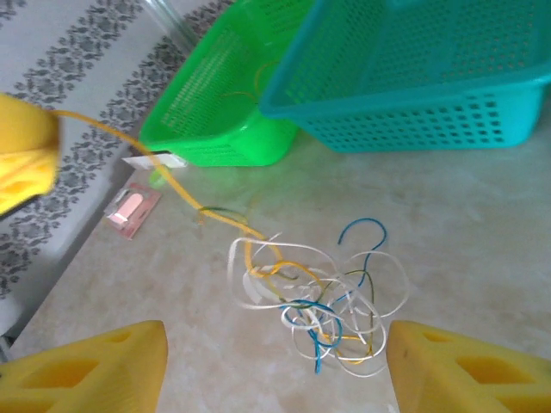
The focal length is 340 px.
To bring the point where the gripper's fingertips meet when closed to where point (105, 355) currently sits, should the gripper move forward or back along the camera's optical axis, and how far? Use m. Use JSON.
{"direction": "back", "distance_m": 0.023}

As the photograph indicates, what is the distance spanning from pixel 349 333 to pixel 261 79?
47.3 centimetres

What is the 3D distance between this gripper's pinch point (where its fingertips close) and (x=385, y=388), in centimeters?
19.6

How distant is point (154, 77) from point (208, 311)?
0.619 m

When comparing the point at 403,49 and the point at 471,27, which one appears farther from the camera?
the point at 403,49

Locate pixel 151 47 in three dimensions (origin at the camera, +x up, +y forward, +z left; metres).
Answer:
(0.371, 0.768, 0.283)

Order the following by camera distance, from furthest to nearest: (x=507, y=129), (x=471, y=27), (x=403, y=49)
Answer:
(x=403, y=49) > (x=471, y=27) > (x=507, y=129)

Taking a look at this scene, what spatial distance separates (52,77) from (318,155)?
0.551 metres

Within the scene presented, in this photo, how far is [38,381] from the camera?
0.211ft

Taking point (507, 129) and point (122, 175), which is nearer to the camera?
point (507, 129)

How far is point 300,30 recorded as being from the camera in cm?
39.4

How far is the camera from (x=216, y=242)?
1.434 feet

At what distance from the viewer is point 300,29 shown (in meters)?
0.394

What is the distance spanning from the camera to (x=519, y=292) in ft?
0.764

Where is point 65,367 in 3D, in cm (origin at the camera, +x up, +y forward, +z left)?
(-3.3, 7.0, 4.4)

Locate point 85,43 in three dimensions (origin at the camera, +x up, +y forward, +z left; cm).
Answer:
(33.2, 66.7, 37.8)

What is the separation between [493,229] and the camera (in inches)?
10.42

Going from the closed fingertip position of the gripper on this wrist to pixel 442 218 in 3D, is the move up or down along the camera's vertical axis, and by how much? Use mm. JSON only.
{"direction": "up", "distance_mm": 28}

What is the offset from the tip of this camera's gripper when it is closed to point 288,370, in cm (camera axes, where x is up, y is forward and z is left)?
(-10.4, 19.9, -1.1)

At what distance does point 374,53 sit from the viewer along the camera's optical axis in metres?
0.461

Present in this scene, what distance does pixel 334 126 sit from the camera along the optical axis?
33.5cm

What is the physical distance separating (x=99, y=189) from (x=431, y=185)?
0.662 meters

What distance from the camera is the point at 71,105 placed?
2.174 ft

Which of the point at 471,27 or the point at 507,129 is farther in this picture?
the point at 471,27

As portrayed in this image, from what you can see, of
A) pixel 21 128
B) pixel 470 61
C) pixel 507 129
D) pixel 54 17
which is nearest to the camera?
pixel 21 128

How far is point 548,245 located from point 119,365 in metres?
0.284

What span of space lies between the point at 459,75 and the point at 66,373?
1.387ft
